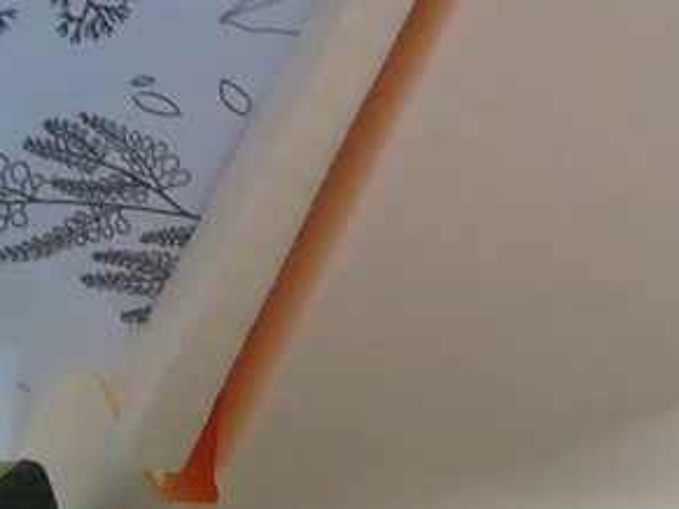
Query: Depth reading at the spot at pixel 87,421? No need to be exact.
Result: about 13 cm
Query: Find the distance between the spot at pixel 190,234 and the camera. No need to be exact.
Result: about 13 cm
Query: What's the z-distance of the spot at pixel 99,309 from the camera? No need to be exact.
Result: about 13 cm
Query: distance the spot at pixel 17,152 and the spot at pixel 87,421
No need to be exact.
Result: about 4 cm
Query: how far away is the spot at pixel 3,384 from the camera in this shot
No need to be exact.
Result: about 13 cm
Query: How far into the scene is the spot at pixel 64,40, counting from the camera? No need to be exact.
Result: about 12 cm
